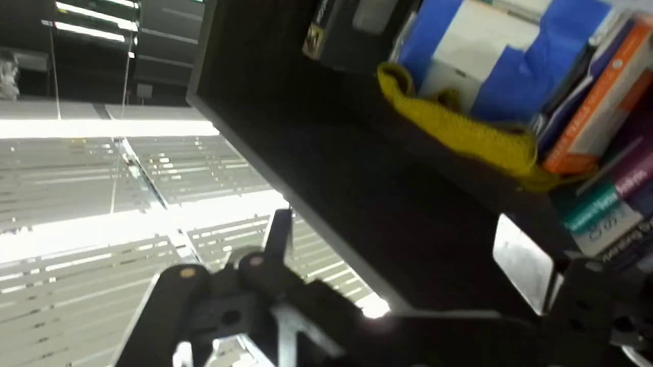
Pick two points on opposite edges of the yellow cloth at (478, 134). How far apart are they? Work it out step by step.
True span ≈ 24.6 cm
Edge pixels: (378, 81), (560, 178)
Span in the image = √((560 - 378)² + (178 - 81)²) = 206 px
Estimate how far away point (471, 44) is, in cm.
40.7
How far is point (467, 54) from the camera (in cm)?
41.1
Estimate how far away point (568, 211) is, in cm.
45.8
